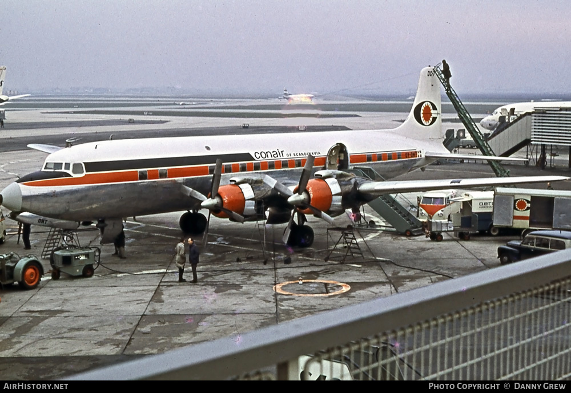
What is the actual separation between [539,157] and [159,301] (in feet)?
161

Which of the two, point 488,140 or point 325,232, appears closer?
point 325,232

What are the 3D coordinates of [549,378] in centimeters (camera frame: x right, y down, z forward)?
(175, 121, 456)

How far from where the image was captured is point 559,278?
4.44 meters

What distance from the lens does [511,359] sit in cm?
431

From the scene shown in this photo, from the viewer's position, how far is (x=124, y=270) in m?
22.9

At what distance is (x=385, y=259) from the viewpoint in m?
24.2

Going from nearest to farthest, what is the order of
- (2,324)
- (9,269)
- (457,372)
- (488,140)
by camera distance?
1. (457,372)
2. (2,324)
3. (9,269)
4. (488,140)

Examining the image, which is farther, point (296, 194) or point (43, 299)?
point (296, 194)

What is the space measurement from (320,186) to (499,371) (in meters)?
20.0

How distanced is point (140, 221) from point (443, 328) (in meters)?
29.5

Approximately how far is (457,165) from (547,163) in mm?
7902

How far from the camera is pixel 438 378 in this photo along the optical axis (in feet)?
12.7

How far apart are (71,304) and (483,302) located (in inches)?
657

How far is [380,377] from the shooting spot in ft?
11.7

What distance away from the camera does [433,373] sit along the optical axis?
3871mm

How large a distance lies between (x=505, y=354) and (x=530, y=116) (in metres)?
49.1

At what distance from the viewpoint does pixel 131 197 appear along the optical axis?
2411 centimetres

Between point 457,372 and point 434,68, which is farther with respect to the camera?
point 434,68

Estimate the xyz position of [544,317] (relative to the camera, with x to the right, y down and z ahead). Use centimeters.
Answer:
(172, 81, 455)

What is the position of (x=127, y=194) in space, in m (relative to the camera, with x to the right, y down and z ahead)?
(-5.54, -0.08, 23.98)

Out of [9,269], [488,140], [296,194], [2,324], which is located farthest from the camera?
[488,140]

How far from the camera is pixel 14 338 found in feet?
52.6
